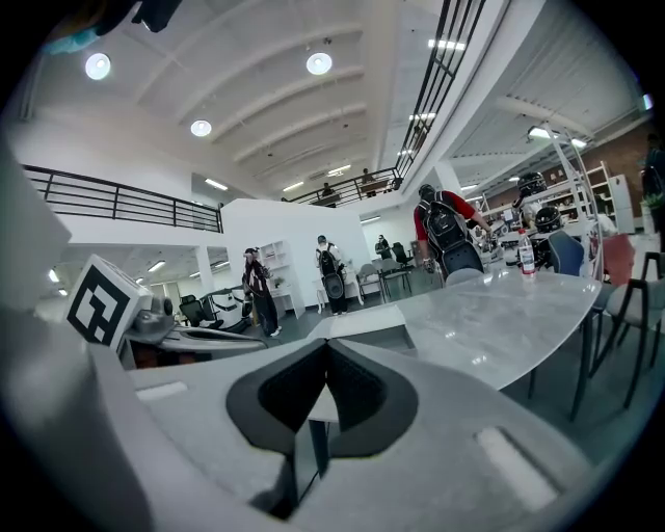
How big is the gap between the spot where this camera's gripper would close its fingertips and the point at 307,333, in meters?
2.658

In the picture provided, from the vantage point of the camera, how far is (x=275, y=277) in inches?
155.18

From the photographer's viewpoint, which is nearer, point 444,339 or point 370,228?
point 444,339

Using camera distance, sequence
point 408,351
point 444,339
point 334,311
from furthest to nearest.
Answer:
1. point 334,311
2. point 444,339
3. point 408,351

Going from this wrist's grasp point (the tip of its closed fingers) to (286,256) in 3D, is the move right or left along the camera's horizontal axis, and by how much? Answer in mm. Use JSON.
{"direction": "left", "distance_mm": 1073}

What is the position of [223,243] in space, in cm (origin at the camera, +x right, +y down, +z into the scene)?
(-320.8, -56.8, 422.4)

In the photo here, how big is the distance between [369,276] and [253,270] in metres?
2.319

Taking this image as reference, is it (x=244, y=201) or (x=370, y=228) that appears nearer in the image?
(x=244, y=201)

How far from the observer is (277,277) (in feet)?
12.899

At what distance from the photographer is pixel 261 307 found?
2.476 m

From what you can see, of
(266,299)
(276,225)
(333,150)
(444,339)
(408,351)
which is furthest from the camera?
(333,150)

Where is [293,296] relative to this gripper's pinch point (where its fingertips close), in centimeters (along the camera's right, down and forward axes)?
(-82.8, 73.8, 341.2)

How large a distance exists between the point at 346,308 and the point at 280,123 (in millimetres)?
6349

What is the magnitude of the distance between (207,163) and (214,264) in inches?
163.22

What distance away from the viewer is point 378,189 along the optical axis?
5225 millimetres

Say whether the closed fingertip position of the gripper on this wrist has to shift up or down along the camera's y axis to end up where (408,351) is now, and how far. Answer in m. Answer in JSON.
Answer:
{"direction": "down", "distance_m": 0.153}

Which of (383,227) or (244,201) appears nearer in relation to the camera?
(244,201)

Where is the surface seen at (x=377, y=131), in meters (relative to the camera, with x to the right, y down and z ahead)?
(1.701, -4.650, 4.488)

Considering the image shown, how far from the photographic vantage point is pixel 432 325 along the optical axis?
1.537 ft

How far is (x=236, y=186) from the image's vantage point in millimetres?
5523

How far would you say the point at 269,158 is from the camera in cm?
573.2

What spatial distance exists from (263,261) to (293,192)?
5.249 meters

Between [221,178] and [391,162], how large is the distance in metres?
7.533

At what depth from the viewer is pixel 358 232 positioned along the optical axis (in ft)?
11.940

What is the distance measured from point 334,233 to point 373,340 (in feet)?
11.119

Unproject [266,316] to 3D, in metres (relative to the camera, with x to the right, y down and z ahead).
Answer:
(-1.085, 0.928, 2.510)

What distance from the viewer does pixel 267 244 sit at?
12.698 ft
